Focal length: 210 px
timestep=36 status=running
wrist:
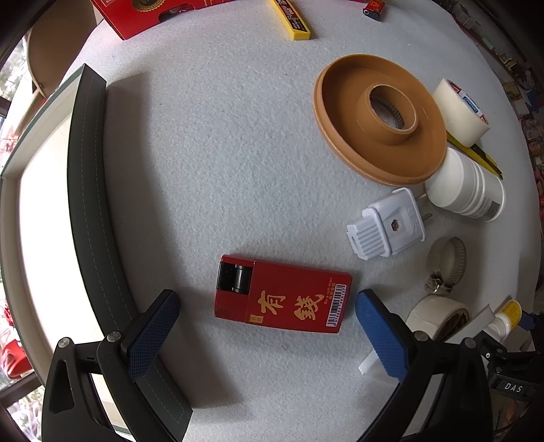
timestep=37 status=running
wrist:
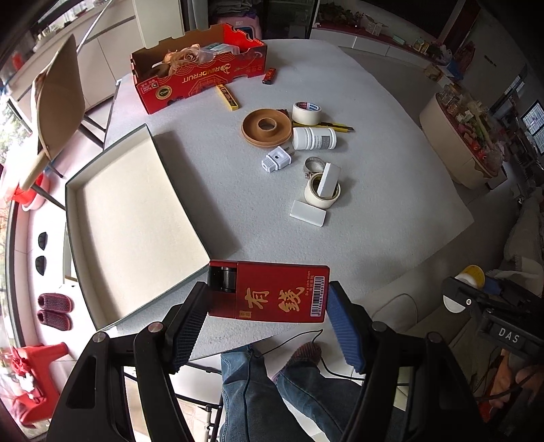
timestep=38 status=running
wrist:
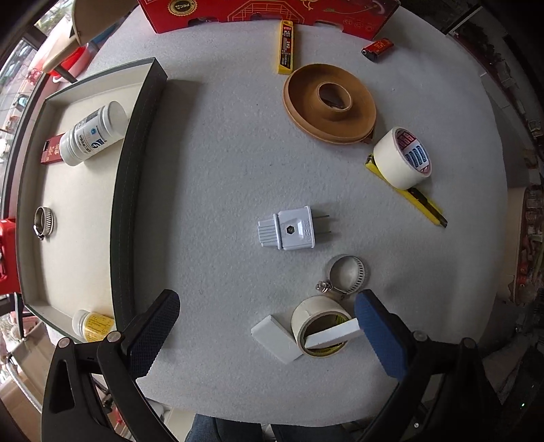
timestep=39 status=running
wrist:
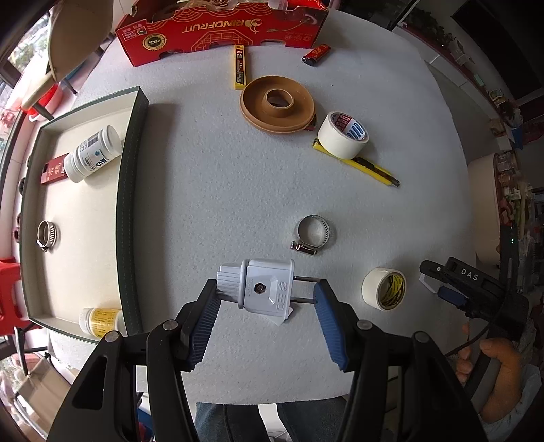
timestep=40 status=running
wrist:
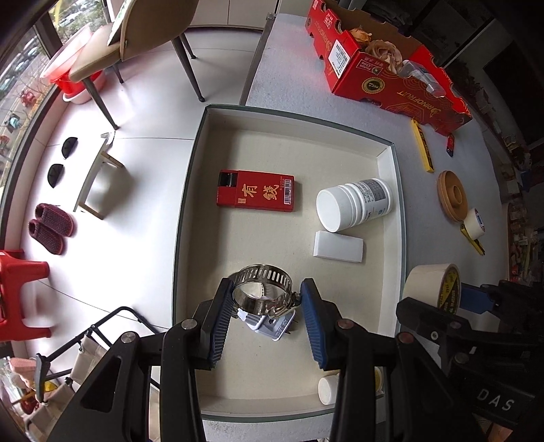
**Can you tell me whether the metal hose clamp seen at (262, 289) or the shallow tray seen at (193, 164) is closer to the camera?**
metal hose clamp

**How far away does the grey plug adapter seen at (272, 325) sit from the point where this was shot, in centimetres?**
15.3

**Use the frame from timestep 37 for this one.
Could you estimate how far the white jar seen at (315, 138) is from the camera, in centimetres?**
30.2

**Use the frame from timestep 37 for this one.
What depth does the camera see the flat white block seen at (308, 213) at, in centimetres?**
29.4

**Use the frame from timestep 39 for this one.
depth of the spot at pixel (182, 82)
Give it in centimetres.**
20.7

